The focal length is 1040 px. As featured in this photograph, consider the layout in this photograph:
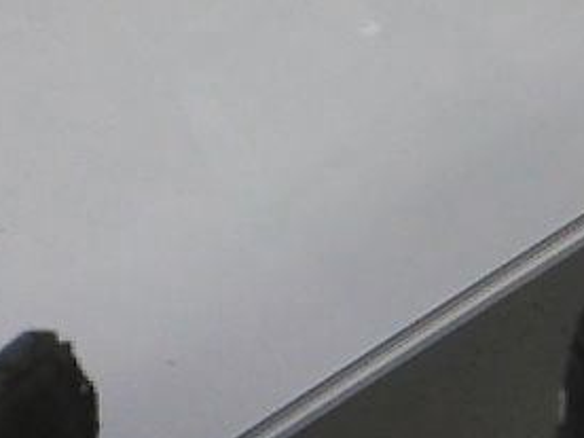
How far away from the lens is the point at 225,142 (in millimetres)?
373

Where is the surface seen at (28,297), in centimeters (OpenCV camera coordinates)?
(-9.4, 2.8, 37.7)

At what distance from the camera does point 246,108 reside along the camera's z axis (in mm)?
369

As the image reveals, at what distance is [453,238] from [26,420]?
1.173ft

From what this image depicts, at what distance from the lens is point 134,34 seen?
33.8 cm

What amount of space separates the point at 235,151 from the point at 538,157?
13.6 centimetres

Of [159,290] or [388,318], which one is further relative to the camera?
[388,318]

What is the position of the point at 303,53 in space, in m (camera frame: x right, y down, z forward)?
(0.004, -0.058, 0.365)

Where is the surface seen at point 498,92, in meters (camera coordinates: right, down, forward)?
(0.081, -0.050, 0.407)

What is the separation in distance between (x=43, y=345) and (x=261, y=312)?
317 mm

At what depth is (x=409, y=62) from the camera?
15.12 inches

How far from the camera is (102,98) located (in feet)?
1.135

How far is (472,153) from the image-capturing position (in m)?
0.420

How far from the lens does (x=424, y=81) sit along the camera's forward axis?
0.391 metres

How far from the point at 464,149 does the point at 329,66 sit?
7.7 cm

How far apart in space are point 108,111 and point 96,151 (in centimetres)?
1.6

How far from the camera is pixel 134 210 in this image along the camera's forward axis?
37.4cm

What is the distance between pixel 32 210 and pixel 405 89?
142 mm

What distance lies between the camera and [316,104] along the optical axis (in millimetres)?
379

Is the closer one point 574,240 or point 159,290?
point 159,290
